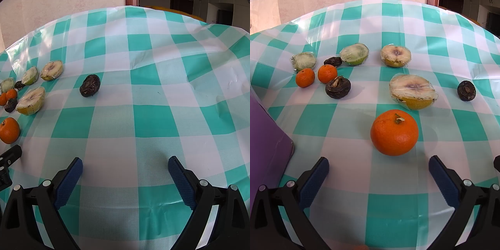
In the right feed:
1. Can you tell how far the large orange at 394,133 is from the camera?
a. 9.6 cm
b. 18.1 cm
a. 9.6 cm
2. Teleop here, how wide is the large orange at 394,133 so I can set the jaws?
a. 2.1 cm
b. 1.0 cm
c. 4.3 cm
c. 4.3 cm
